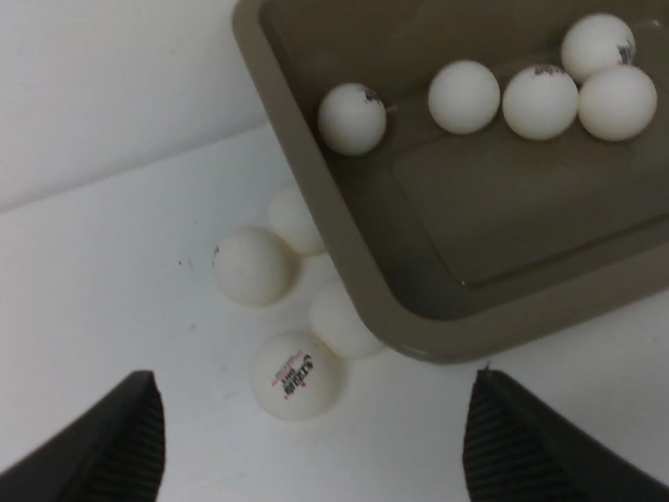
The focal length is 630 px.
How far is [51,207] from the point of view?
0.387m

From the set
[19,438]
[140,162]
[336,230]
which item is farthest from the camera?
[140,162]

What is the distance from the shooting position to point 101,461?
8.4cm

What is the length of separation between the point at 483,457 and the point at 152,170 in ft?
1.098

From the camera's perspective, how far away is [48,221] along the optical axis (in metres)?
0.380

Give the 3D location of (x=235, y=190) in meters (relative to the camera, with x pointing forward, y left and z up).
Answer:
(0.386, 0.061, 0.037)

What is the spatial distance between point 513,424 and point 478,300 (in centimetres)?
23.6

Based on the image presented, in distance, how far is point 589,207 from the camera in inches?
14.07

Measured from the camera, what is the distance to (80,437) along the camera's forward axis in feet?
0.288

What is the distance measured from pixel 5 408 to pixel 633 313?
1.046 feet

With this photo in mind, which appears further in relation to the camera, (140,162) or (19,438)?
(140,162)

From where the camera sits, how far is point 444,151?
386mm

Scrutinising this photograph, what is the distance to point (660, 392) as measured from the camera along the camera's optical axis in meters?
0.298

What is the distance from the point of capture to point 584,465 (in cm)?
8.4

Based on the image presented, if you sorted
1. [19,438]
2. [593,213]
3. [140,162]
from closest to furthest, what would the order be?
[19,438]
[593,213]
[140,162]

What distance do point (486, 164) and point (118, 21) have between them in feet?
0.717

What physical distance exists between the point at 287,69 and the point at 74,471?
0.297 m

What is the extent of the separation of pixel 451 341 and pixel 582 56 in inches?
9.60

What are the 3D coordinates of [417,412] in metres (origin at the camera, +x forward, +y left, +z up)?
(0.299, -0.039, -0.076)

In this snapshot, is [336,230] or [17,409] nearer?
[336,230]

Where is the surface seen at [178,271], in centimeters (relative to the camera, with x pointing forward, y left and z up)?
(35.4, 8.9, -1.2)

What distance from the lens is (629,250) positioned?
1.117 ft

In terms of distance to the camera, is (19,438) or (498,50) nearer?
(19,438)
